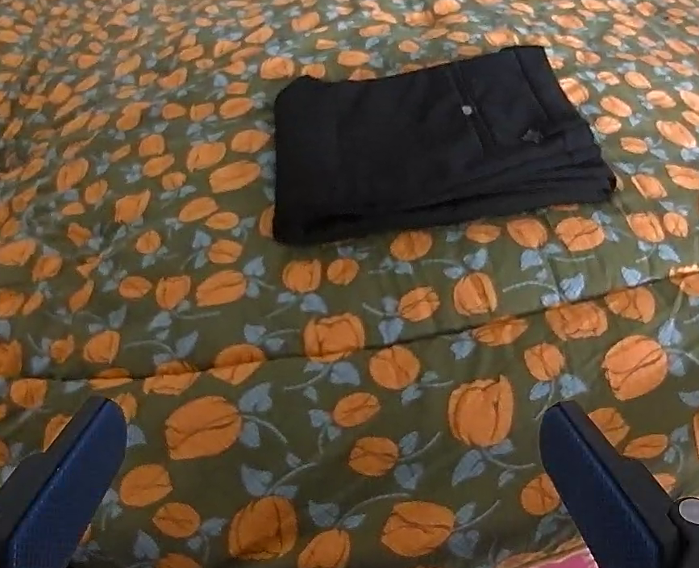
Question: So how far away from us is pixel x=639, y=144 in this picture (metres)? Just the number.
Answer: 0.457

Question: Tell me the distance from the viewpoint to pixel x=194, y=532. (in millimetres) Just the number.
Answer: 289

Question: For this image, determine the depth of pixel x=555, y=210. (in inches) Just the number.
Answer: 16.4

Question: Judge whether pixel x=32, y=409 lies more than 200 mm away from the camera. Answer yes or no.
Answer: Yes

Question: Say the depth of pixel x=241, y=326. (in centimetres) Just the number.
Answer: 38.2

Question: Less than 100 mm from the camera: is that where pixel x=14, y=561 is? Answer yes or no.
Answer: Yes

